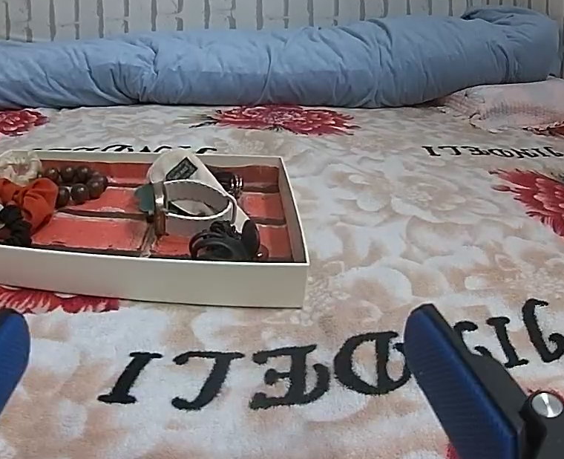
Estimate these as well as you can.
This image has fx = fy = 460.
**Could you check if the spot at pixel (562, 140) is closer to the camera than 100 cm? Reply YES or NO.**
YES

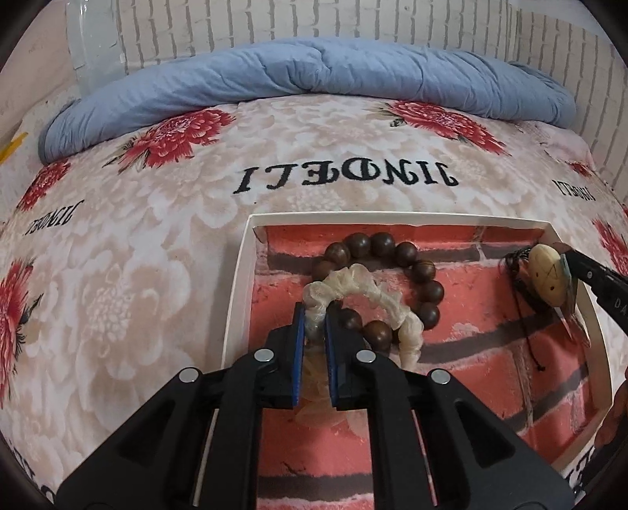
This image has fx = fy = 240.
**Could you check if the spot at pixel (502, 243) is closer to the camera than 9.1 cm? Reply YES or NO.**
NO

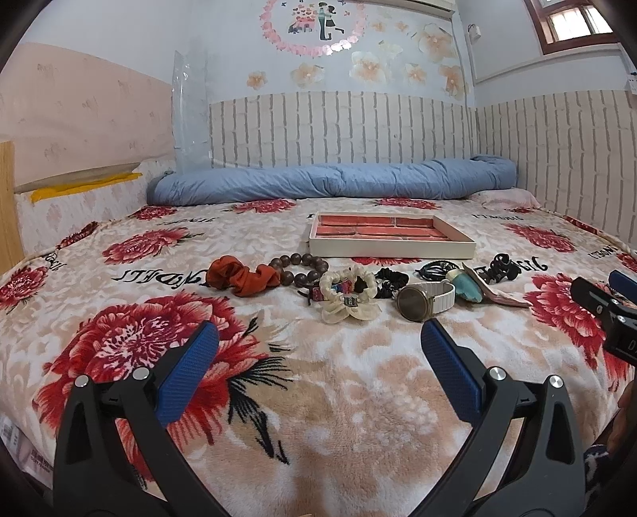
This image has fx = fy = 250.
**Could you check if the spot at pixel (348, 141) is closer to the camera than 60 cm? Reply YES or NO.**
NO

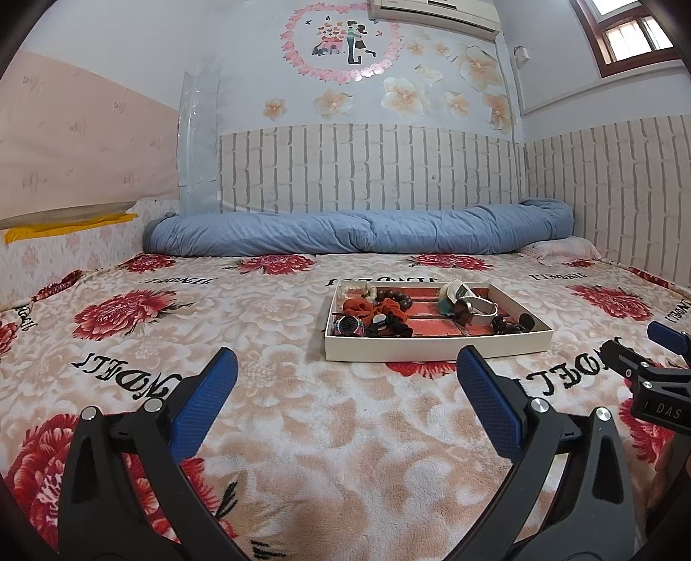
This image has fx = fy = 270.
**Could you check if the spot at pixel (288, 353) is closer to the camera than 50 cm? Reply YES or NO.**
YES

